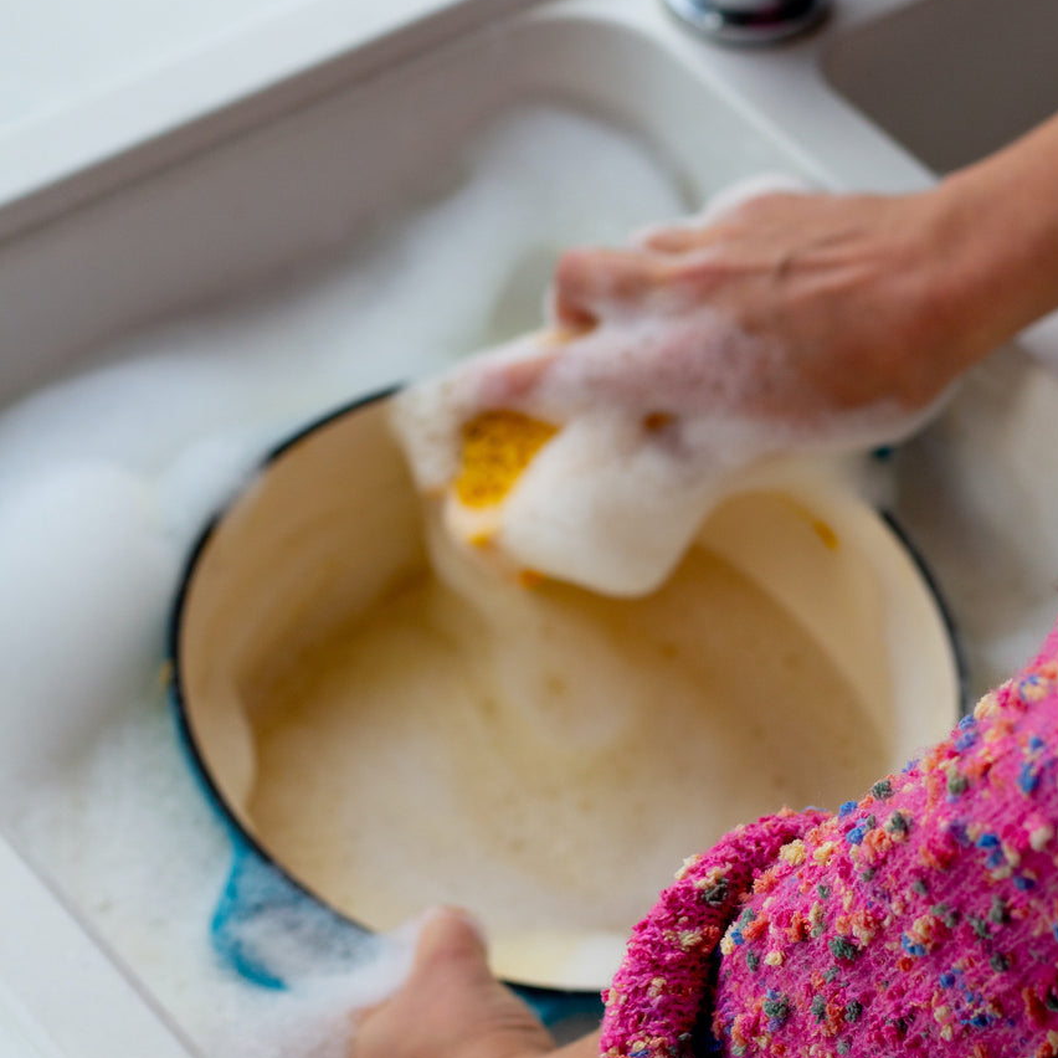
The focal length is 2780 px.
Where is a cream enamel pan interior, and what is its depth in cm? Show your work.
Pixel: (565, 771)
Edge pixels: (179, 704), (955, 688)
Apparent size = √((955 - 179)² + (704 - 688)²) = 776 px
Real size ≈ 27.0 cm
Distance from the camera = focal length × real size / apparent size = 2780 × 27.0 / 776 = 96.7 cm
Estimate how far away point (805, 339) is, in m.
0.940
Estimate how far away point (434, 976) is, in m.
0.862
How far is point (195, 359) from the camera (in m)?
0.995
